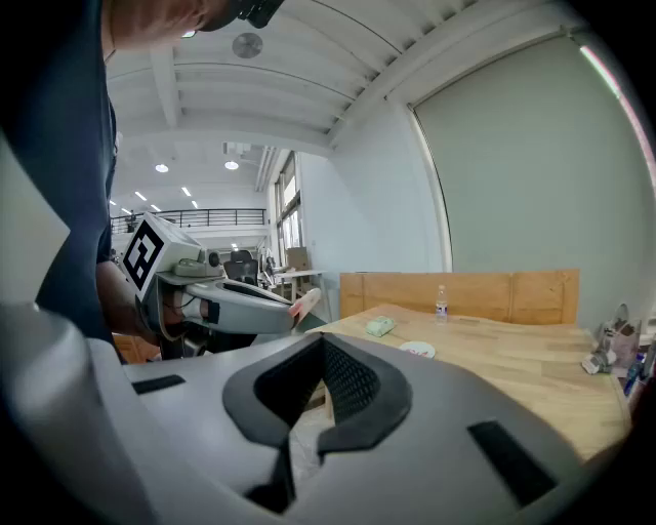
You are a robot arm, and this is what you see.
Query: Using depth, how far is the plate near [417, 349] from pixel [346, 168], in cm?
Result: 198.7
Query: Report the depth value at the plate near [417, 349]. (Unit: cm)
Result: 57.5
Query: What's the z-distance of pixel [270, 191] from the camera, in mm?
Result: 6175
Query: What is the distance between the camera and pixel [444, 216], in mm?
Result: 1027
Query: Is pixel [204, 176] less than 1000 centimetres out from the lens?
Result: yes
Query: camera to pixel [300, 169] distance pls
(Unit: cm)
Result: 313.3
